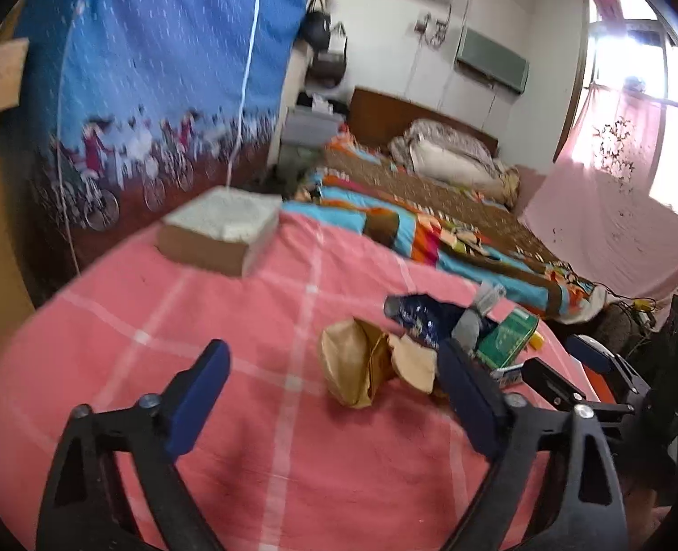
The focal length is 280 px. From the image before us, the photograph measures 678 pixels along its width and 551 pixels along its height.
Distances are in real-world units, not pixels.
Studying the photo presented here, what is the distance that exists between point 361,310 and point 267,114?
143.5cm

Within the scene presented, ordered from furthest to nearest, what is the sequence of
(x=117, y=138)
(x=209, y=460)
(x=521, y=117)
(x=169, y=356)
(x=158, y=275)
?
(x=521, y=117) → (x=117, y=138) → (x=158, y=275) → (x=169, y=356) → (x=209, y=460)

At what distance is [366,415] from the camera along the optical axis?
147 millimetres

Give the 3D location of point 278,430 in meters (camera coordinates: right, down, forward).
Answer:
(-0.031, 0.082, 0.126)

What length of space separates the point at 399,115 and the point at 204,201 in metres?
2.298

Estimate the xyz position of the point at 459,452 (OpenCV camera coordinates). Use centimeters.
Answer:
(7.7, 11.2, 13.6)

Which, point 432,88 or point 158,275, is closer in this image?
point 158,275

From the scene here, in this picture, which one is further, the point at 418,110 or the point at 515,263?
the point at 418,110

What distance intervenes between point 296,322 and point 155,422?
14.3 cm

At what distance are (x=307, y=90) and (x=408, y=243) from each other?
2224mm

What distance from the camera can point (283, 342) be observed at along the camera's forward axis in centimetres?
17.7

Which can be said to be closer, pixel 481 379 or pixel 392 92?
pixel 481 379

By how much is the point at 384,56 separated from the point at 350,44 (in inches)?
12.86

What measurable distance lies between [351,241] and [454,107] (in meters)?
2.514

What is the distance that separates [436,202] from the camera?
3.968 feet

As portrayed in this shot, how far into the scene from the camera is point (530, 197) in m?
1.647

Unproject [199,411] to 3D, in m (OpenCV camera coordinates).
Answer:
(-0.045, 0.045, 0.073)

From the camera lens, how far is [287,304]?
21.1 centimetres

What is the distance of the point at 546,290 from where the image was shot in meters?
0.633

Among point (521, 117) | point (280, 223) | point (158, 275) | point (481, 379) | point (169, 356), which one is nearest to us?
point (481, 379)

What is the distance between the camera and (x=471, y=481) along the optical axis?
118 millimetres

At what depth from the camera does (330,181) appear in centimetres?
90.1

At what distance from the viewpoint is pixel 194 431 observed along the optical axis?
0.068 m
